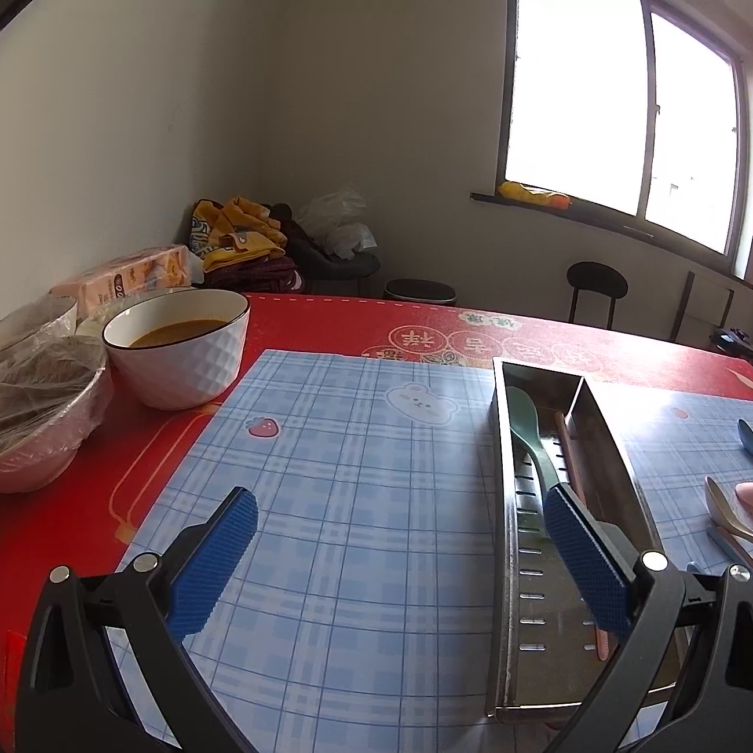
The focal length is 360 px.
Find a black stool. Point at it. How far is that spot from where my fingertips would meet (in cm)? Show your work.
Where the fingertips would meet: pixel (397, 478), depth ≈ 13.1 cm
Black stool: pixel (415, 291), depth ≈ 110.6 cm
Forward = object depth - fingertip depth = 110.6 - 13.1 = 97.5 cm
Right of the fingertips ≈ 5.6 cm
Down from the fingertips ≈ -33.3 cm
Total distance = sqrt(forward^2 + right^2 + down^2) = sqrt(97.5^2 + 5.6^2 + (-33.3)^2) = 103.2 cm
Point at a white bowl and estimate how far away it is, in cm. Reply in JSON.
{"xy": [180, 375], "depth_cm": 24.4}
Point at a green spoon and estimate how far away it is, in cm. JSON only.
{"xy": [524, 419], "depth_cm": 27.9}
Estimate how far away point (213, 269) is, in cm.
62.0
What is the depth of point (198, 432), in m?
0.253
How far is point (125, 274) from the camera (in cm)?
42.2
